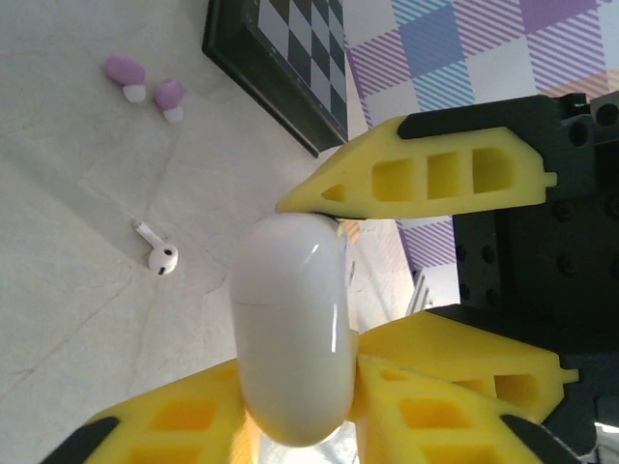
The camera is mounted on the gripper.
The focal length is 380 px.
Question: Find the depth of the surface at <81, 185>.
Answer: 19.0 centimetres.

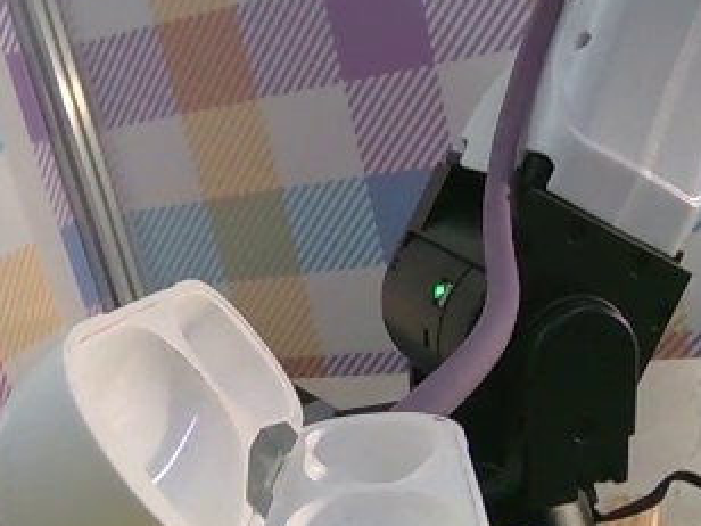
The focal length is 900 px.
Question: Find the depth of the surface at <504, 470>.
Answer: 23.5 centimetres.

